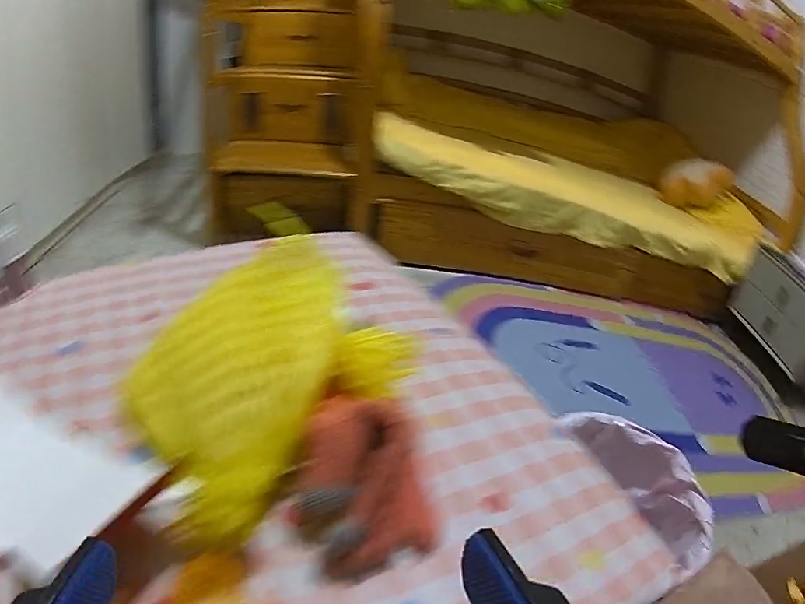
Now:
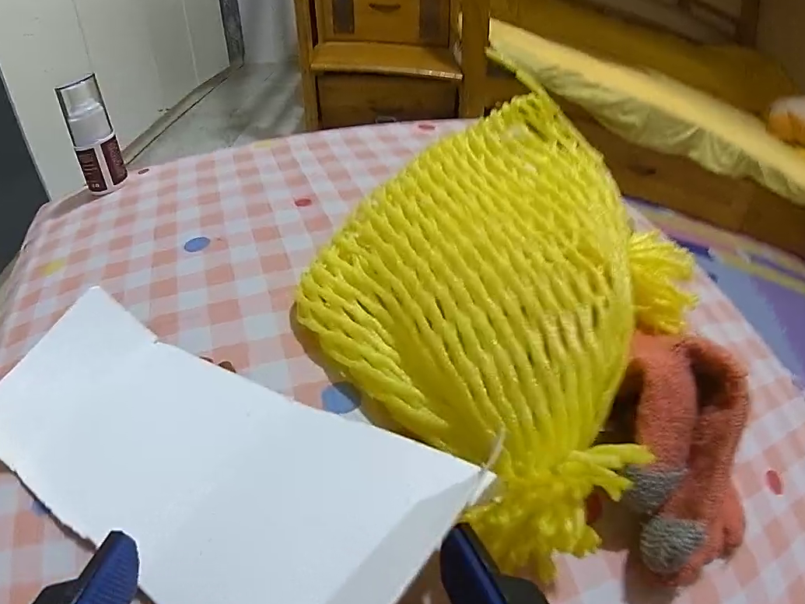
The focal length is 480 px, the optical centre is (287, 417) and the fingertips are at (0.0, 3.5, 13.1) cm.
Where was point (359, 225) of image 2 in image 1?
[165, 340]
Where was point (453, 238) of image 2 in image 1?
[209, 348]
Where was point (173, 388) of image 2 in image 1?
[40, 449]
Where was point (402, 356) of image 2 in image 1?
[176, 423]
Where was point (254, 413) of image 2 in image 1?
[87, 459]
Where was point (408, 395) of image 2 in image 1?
[174, 447]
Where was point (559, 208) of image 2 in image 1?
[278, 324]
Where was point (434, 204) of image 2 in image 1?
[206, 324]
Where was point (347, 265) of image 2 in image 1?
[153, 366]
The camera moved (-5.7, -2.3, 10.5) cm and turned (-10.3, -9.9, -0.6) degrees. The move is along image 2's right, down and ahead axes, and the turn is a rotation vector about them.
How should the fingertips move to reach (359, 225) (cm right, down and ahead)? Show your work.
Match in image 1: (165, 340)
Lens distortion: too large to triangulate
Depth ≈ 19.1 cm
Right of the camera ≈ 3.1 cm
Down from the camera ≈ -8.2 cm
From the fingertips = (right, down, depth) - fingertips = (3.1, -8.2, 19.1) - (0.0, 3.5, 13.1) = (3.1, -11.7, 6.0) cm
Is that point where the fingertips would close? no
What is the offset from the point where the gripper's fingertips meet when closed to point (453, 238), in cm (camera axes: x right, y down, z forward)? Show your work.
Match in image 1: (209, 348)
Lens distortion: too large to triangulate
Depth ≈ 15.7 cm
Right of the camera ≈ 6.0 cm
Down from the camera ≈ -6.4 cm
From the fingertips = (right, down, depth) - fingertips = (6.0, -6.4, 15.7) - (0.0, 3.5, 13.1) = (6.0, -9.9, 2.6) cm
Is that point where the fingertips would close? no
